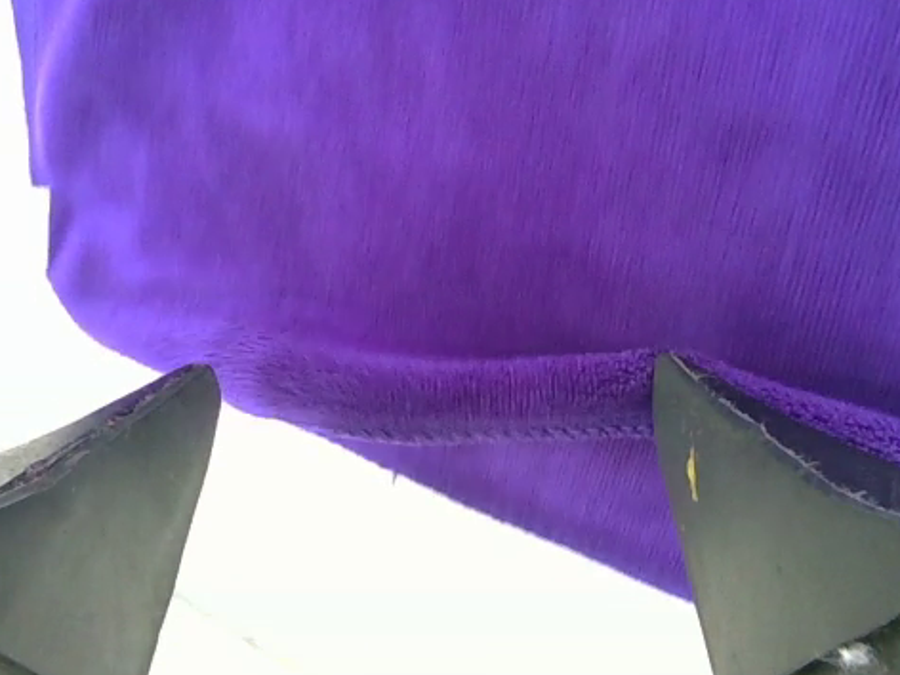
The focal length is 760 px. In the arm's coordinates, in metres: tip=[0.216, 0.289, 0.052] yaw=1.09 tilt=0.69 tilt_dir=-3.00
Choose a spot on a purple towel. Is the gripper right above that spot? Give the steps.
Purple towel: pixel (431, 122)
Spot straight below the gripper: (452, 362)
Error right in the picture ≈ -0.007 m
Error up in the picture ≈ 0.048 m
Picture right, in the arm's axes = (cos(yaw), sin(yaw)) = (cos(1.09), sin(1.09)) = (0.462, 0.887)
Picture up, in the arm's axes = (-sin(yaw), cos(yaw)) = (-0.887, 0.462)
Move = error right * picture right + error up * picture up = -0.007 * (0.462, 0.887) + 0.048 * (-0.887, 0.462) = (-0.046, 0.016) m
New position = tip + move = (0.216, 0.289) + (-0.046, 0.016) = (0.170, 0.305) m
Length of the move = sqrt((-0.046)^2 + 0.016^2) = 0.049 m
Lined up (within 0.02 m)? 0.049 >= 0.02, so no
